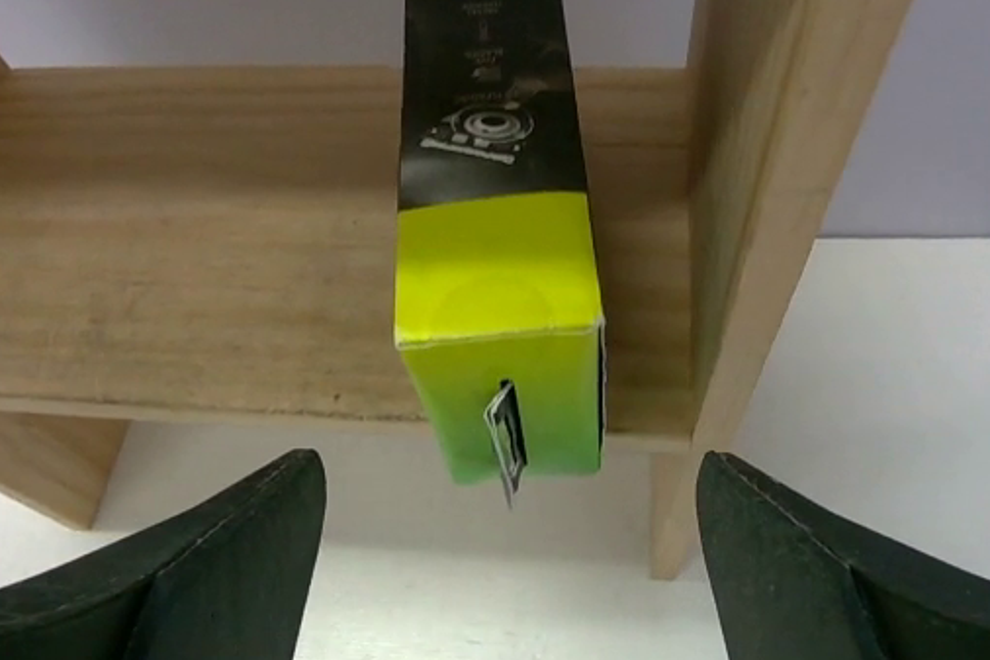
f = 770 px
measured fingertip distance to the shelf board at <147, 245> (metres): 0.267
remaining end effector advance to the black-and-lime-green box at <499, 294> (metres): 0.059
